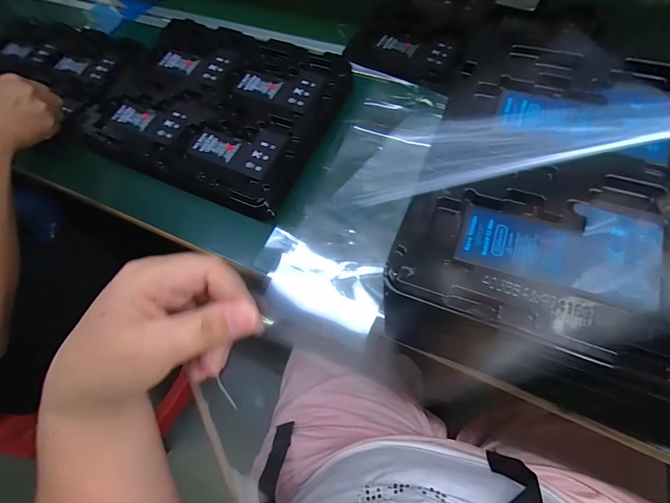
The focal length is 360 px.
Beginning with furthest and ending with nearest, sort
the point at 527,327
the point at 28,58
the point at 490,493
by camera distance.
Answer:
the point at 28,58 → the point at 490,493 → the point at 527,327

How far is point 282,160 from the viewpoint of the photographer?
38.9cm

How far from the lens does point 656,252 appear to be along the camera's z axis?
7.68 inches

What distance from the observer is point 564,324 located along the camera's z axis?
0.182 m

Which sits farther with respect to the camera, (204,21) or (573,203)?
(204,21)

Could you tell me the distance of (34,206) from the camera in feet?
1.847

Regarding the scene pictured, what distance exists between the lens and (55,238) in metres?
0.617

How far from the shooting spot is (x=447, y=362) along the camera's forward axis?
324 mm

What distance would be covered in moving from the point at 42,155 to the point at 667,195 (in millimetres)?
642

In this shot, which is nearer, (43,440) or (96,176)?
(43,440)

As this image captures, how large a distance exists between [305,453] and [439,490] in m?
0.177

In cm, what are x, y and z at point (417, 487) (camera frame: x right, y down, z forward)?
(6.8, 19.3, 29.9)

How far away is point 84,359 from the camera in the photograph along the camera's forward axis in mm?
189

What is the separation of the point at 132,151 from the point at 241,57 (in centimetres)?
17.9

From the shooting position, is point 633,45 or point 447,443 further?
point 633,45

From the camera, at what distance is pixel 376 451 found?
0.378 meters

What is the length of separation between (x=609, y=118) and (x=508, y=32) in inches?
12.03

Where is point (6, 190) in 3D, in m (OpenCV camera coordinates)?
(-0.349, -0.065, 0.385)

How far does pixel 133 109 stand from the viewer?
1.469 feet

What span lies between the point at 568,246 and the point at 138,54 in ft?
1.894

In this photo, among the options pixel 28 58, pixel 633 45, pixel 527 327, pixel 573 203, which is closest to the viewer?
pixel 527 327

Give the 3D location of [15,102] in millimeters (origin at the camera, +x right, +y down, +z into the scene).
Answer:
(-350, -162, 396)

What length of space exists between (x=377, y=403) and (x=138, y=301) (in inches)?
15.44
